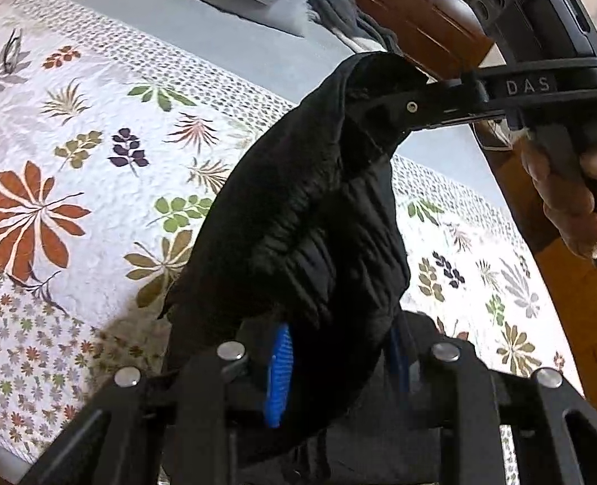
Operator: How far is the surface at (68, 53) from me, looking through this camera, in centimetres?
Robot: 48.6
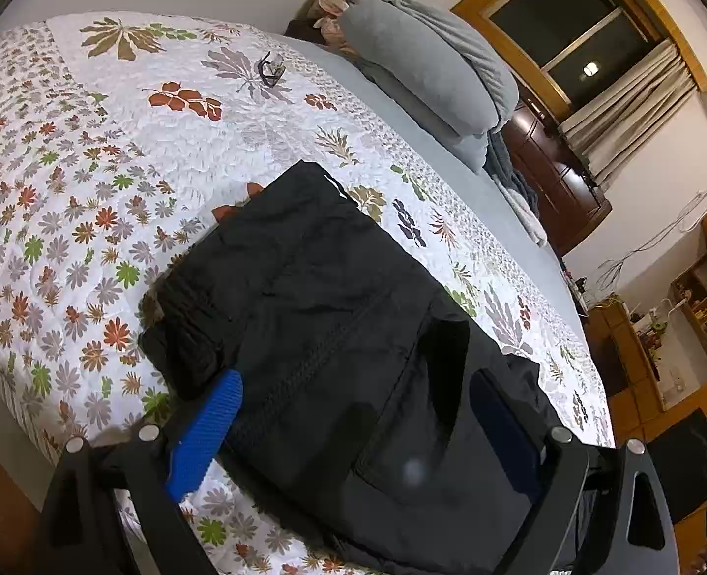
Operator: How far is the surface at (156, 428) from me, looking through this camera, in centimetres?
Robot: 6.5
